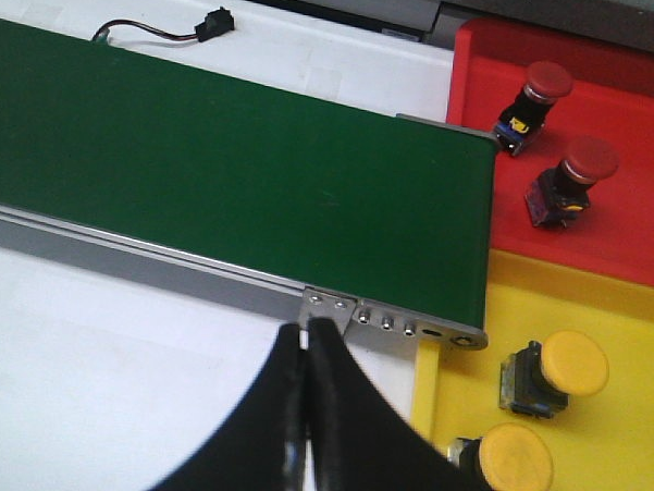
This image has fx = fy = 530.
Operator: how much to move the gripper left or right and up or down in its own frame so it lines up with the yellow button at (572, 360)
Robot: To line the gripper up with the yellow button at (572, 360) in its own frame, it should move 14.9 centimeters right and 11.2 centimeters down.
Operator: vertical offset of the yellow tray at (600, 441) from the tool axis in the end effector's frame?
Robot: The up/down move of the end effector in its own frame that lines it up with the yellow tray at (600, 441) is 19.4 centimeters down.
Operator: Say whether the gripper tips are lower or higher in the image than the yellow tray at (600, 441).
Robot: In the image, the gripper tips appear higher than the yellow tray at (600, 441).
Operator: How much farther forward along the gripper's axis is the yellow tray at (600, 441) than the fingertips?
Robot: Ignoring sideways offset, the yellow tray at (600, 441) is ahead of the fingertips along the gripper's pointing direction by 18.7 centimeters.
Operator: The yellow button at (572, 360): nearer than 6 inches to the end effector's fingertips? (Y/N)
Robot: N
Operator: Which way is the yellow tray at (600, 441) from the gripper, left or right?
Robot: To grasp the yellow tray at (600, 441), the jaws have to slide right.
